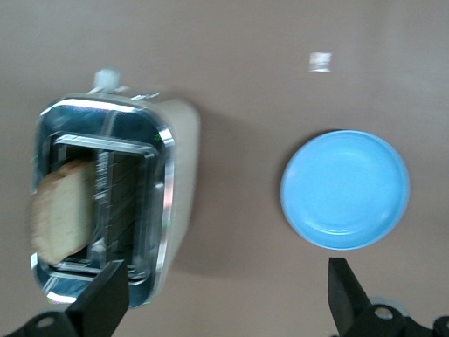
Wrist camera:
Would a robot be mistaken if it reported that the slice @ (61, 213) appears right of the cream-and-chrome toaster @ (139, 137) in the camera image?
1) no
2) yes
2
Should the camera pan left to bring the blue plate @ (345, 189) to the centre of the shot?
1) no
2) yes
1
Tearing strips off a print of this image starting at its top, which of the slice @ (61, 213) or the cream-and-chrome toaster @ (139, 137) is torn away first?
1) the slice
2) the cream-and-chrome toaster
2
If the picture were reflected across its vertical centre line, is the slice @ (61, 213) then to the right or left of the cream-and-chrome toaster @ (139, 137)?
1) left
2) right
2
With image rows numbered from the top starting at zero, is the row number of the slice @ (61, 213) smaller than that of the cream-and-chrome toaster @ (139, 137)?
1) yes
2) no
2
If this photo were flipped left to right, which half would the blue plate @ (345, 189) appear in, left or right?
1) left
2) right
1
